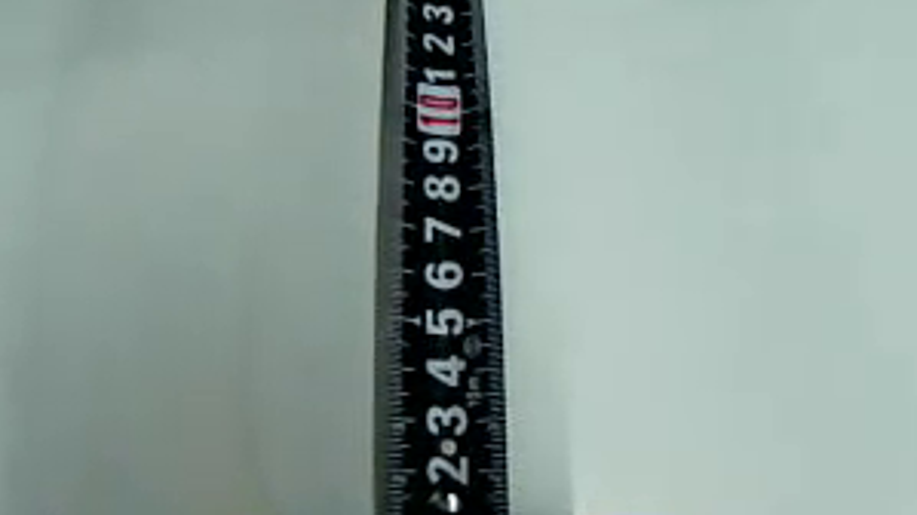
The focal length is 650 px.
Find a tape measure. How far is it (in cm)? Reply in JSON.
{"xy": [446, 488], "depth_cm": 11.6}
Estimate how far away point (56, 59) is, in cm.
16.9
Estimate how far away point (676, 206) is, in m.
0.156
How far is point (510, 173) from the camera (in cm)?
15.8
